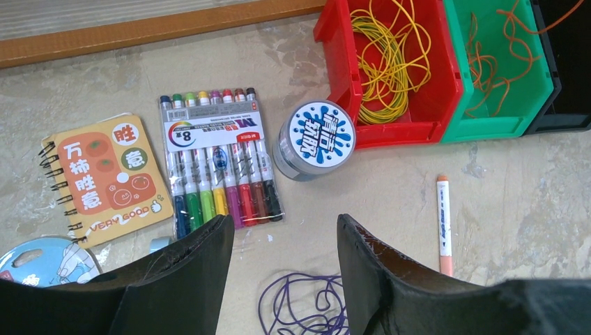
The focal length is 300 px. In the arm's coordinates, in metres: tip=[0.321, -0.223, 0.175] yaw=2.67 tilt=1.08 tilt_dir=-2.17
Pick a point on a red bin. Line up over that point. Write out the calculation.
Red bin: at (419, 127)
Spot straight below the gripper: (253, 231)
Offset right in the picture ~ 0.167 m
Offset up in the picture ~ 0.110 m
Picture right, in the arm's axes = (cos(yaw), sin(yaw)) = (cos(2.67), sin(2.67)) = (-0.891, 0.454)
Picture up, in the arm's axes = (-sin(yaw), cos(yaw)) = (-0.454, -0.891)
Move = offset right * picture right + offset up * picture up = 0.167 * (-0.891, 0.454) + 0.110 * (-0.454, -0.891) = (-0.199, -0.022) m
Goal = tip + move = (0.321, -0.223) + (-0.199, -0.022) = (0.122, -0.245) m
Length of the move = sqrt((-0.199)**2 + (-0.022)**2) = 0.200 m
Lined up already (within 0.02 m)? 0.200 >= 0.02, so no
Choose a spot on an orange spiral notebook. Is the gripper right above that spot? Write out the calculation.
Orange spiral notebook: at (97, 156)
Spot straight below the gripper: (253, 231)
Offset right in the picture ~ -0.143 m
Offset up in the picture ~ 0.063 m
Picture right, in the arm's axes = (cos(yaw), sin(yaw)) = (cos(2.67), sin(2.67)) = (-0.891, 0.454)
Picture up, in the arm's axes = (-sin(yaw), cos(yaw)) = (-0.454, -0.891)
Move = offset right * picture right + offset up * picture up = -0.143 * (-0.891, 0.454) + 0.063 * (-0.454, -0.891) = (0.099, -0.121) m
Goal = tip + move = (0.321, -0.223) + (0.099, -0.121) = (0.420, -0.344) m
Length of the move = sqrt(0.099**2 + (-0.121)**2) = 0.156 m
Lined up (within 0.02 m)? 0.156 >= 0.02, so no
